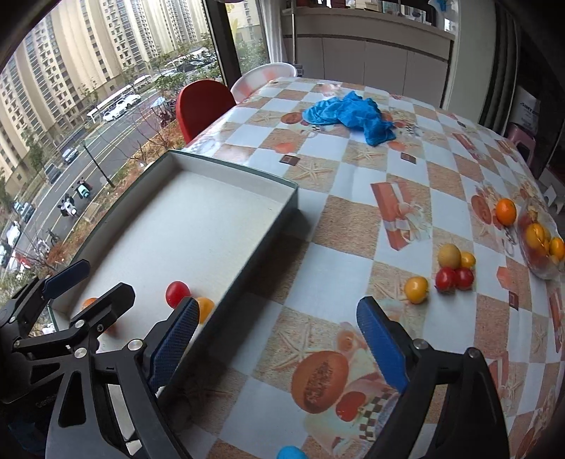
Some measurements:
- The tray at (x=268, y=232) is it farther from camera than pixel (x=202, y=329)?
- Yes.
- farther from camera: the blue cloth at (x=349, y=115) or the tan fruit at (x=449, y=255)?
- The blue cloth.
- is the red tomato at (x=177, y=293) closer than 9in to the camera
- Yes.
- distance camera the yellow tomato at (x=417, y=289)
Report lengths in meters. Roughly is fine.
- Approximately 0.15m.
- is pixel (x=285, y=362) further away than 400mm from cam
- No.
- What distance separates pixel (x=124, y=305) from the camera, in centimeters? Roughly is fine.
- Approximately 11cm.
